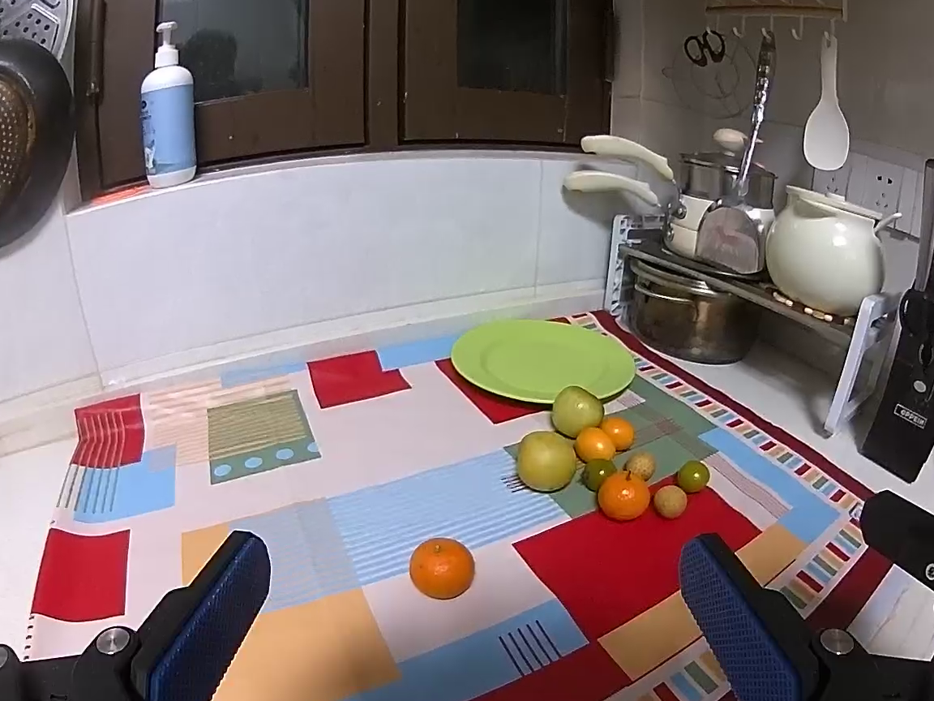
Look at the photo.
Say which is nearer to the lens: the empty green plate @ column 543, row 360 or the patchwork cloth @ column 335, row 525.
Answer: patchwork cloth
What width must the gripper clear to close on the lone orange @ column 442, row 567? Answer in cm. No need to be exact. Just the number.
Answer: 4
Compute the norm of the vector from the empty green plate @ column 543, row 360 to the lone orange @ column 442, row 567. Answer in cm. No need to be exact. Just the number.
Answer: 37
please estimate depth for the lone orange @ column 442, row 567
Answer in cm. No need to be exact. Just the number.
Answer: 30
